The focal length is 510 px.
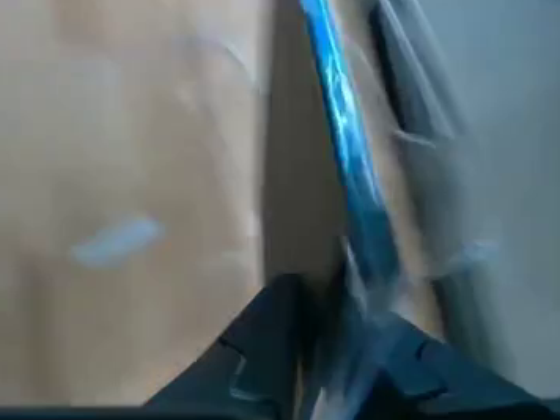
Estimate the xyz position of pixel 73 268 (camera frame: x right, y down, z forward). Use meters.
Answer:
(-0.094, 0.027, 0.230)

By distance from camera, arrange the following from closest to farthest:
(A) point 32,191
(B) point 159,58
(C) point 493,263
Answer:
(A) point 32,191 → (B) point 159,58 → (C) point 493,263

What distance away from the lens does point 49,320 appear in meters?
0.22

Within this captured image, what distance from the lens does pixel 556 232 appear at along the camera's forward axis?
416mm

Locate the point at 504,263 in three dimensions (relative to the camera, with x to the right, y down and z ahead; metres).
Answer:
(0.167, 0.040, 0.382)

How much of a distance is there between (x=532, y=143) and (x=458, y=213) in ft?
0.38

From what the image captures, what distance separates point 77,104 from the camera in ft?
0.81

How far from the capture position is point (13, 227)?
0.721 ft

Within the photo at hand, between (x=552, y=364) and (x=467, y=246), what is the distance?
0.11m

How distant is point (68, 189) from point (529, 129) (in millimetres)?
369

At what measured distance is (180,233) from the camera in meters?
0.26

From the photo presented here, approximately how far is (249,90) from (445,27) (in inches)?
7.77

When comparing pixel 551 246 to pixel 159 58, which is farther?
pixel 551 246

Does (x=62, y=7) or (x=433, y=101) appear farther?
(x=433, y=101)

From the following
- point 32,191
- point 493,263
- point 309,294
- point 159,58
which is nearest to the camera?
point 309,294

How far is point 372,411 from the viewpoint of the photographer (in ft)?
0.24

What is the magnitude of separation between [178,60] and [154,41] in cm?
1.6

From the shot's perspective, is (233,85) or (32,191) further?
(233,85)

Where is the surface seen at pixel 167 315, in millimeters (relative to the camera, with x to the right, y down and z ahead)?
(-56, 52, 250)

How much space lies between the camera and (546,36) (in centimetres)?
47.2

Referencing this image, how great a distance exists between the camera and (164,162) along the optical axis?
26.4 centimetres

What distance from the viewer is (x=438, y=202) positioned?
14.29 inches

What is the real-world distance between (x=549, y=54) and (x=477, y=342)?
281mm
